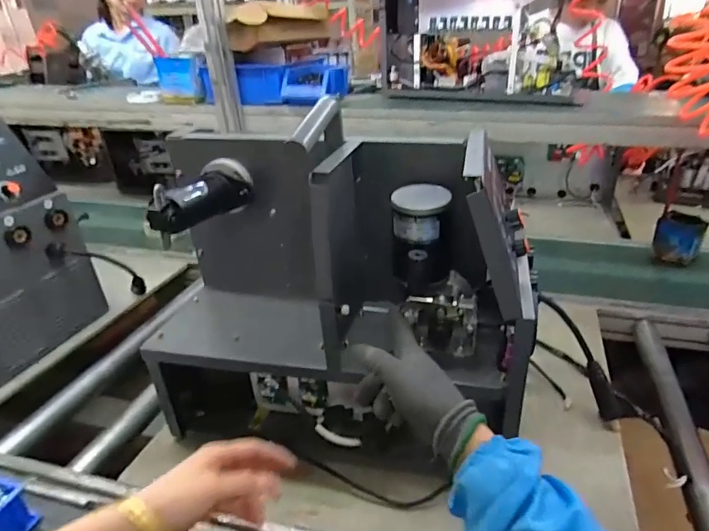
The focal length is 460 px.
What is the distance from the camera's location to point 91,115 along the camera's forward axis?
3.977 feet

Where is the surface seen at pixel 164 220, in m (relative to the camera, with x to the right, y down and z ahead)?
(-0.214, -0.052, 0.552)

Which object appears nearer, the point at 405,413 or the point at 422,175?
the point at 405,413

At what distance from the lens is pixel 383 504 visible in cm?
60.2

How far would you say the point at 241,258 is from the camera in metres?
0.76

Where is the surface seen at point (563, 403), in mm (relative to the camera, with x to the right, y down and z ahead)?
(344, 226, 729)

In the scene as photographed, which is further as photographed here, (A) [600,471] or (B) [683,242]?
(B) [683,242]

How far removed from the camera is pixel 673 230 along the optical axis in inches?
42.67

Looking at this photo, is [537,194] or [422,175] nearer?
[422,175]

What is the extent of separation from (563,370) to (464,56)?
70.9cm

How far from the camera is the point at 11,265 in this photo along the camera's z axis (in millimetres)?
887

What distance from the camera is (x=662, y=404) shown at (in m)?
0.73

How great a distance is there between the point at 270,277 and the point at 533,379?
48.1 centimetres

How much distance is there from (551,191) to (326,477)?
4.227ft

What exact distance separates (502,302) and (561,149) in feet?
3.98

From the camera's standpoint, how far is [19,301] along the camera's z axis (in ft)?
2.98

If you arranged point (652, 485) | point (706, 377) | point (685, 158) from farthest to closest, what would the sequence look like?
point (685, 158) > point (706, 377) > point (652, 485)

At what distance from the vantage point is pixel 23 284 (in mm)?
907

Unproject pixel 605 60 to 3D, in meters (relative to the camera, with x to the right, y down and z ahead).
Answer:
(0.920, -0.749, 1.607)

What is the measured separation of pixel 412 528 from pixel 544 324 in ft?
1.47

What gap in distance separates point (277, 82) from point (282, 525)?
855mm

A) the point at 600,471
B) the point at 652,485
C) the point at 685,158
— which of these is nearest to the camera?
the point at 600,471

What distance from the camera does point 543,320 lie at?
0.84 metres
